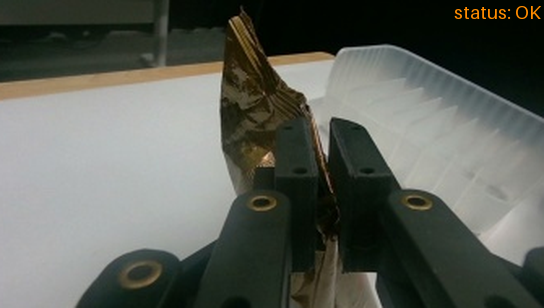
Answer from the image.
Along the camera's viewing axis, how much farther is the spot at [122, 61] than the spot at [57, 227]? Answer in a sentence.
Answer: It's 1644mm deeper.
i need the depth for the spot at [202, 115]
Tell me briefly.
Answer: 386mm from the camera.
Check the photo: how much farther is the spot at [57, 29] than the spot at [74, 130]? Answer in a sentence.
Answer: The gap is 1500mm.
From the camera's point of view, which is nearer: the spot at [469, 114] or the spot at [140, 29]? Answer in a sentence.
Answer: The nearer one is the spot at [469, 114].
